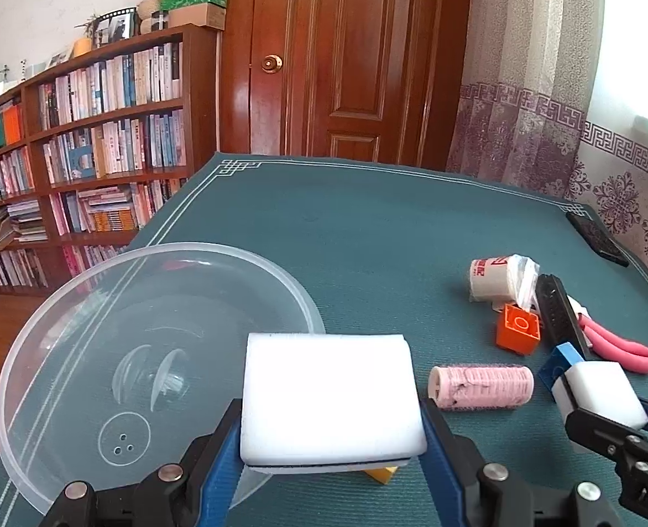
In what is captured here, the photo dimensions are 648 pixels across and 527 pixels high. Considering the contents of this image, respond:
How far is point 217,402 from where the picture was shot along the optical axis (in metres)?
0.183

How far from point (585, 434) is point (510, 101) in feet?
2.225

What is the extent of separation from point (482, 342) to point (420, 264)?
10.9cm

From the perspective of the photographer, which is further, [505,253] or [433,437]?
[505,253]

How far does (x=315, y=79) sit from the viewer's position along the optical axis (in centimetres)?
107.3

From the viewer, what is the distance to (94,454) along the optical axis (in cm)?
14.0

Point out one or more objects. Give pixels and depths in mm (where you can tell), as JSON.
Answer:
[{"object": "teal cloth desk", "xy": [366, 228], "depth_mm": 380}, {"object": "pink mesh hair roller", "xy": [481, 387]}, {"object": "clear bag", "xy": [501, 278]}, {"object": "clear round plastic bowl", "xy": [61, 360]}, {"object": "white rectangular foam sponge block", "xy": [330, 402], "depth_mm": 99}]

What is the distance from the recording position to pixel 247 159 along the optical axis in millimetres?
589

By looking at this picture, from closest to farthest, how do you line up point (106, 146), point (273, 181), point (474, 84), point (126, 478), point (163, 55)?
point (126, 478) < point (273, 181) < point (474, 84) < point (163, 55) < point (106, 146)

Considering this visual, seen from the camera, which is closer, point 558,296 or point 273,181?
point 558,296

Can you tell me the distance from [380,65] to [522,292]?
1073mm

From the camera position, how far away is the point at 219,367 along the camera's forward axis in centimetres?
20.5

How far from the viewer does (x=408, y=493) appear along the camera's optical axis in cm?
14.2

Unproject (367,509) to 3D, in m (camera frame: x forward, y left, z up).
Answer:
(0.135, -0.021, -0.120)

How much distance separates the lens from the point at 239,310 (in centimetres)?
25.0

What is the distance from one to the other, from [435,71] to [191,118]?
2.735 ft

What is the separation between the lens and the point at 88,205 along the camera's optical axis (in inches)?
45.85

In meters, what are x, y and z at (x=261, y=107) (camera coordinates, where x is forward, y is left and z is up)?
(1.132, 0.225, 0.572)
